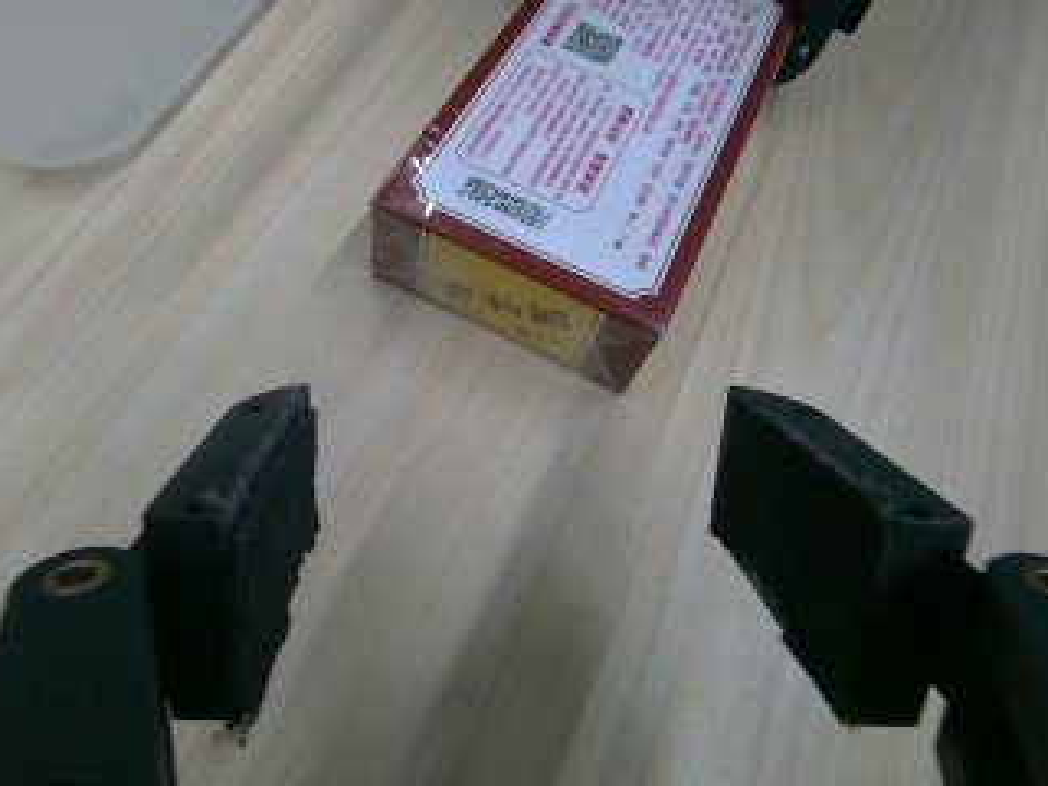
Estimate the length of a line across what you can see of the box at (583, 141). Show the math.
Real size ≈ 5.8 cm
Opposite edges: (463, 83), (716, 206)
Apparent size = √((716 - 463)² + (206 - 83)²) = 281 px
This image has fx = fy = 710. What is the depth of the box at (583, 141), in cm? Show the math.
Depth = focal length × real size / apparent size = 710 × 5.8 / 281 = 14.7 cm
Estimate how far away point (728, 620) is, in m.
0.130
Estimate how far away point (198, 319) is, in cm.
14.6
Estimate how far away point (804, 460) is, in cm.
8.0
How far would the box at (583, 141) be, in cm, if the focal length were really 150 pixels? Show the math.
Depth = focal length × real size / apparent size = 150 × 5.8 / 281 = 3.1 cm
